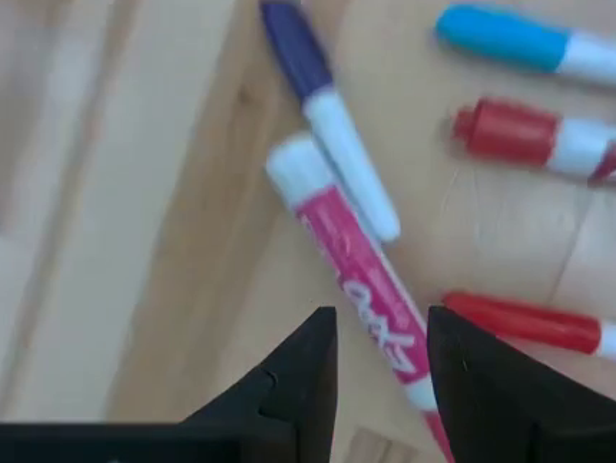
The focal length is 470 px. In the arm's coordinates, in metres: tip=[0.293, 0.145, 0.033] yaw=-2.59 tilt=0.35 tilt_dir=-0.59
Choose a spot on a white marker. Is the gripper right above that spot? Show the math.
White marker: pixel (493, 32)
Going straight down, the gripper lands at: (387, 300)
Offset right in the picture ≈ 0.030 m
Offset up in the picture ≈ 0.079 m
Picture right, in the arm's axes = (cos(yaw), sin(yaw)) = (cos(-2.59), sin(-2.59)) = (-0.852, -0.524)
Picture up, in the arm's axes = (-sin(yaw), cos(yaw)) = (0.524, -0.852)
Move = offset right × picture right + offset up × picture up = 0.030 × (-0.852, -0.524) + 0.079 × (0.524, -0.852) = (0.016, -0.083) m
New position = tip + move = (0.293, 0.145) + (0.016, -0.083) = (0.309, 0.062) m
Length of the move = √(0.016² + (-0.083)²) = 0.085 m
Lined up (within 0.02 m)? 0.085 ≥ 0.02, so no
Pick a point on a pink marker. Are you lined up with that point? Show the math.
Pink marker: pixel (301, 175)
Going straight down, the gripper lands at: (387, 300)
Offset right in the picture ≈ -0.026 m
Offset up in the picture ≈ 0.037 m
Picture right, in the arm's axes = (cos(yaw), sin(yaw)) = (cos(-2.59), sin(-2.59)) = (-0.852, -0.524)
Picture up, in the arm's axes = (-sin(yaw), cos(yaw)) = (0.524, -0.852)
Move = offset right × picture right + offset up × picture up = -0.026 × (-0.852, -0.524) + 0.037 × (0.524, -0.852) = (0.042, -0.018) m
New position = tip + move = (0.293, 0.145) + (0.042, -0.018) = (0.335, 0.127) m
Length of the move = √(0.042² + (-0.018)²) = 0.046 m
Lined up (within 0.02 m)? 0.046 ≥ 0.02, so no
